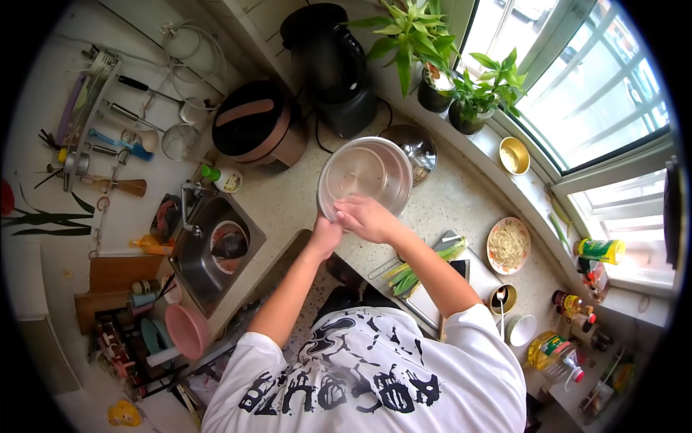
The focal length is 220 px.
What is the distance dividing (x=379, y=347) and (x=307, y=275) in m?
0.206

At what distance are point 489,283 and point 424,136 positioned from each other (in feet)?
1.857

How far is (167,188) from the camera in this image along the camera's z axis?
0.745 m

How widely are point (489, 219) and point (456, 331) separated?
0.509m

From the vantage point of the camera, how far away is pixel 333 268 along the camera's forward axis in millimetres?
1558

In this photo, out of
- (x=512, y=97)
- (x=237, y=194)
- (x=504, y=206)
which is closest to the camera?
(x=512, y=97)

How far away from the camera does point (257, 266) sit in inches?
31.93

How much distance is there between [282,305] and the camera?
408 mm

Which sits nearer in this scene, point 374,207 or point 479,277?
point 374,207

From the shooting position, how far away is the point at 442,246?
0.668m

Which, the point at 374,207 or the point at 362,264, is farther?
the point at 362,264

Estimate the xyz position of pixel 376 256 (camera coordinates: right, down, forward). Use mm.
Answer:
(124, 148, 730)

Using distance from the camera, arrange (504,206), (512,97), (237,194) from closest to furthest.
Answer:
(512,97), (504,206), (237,194)

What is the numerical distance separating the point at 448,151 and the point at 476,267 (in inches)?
16.23

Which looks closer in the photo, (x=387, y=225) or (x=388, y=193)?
(x=387, y=225)

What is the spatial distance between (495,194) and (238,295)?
1061 millimetres

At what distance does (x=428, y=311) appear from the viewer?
68.9cm

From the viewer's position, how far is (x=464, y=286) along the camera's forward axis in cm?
36.5

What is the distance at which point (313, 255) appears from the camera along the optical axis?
0.451 meters

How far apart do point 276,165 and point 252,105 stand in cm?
22.4

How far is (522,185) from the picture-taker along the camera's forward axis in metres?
0.524

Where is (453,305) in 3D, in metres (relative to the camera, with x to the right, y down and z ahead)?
(0.224, 0.184, 0.369)

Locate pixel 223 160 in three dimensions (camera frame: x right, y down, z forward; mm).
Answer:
(-525, -233, 891)
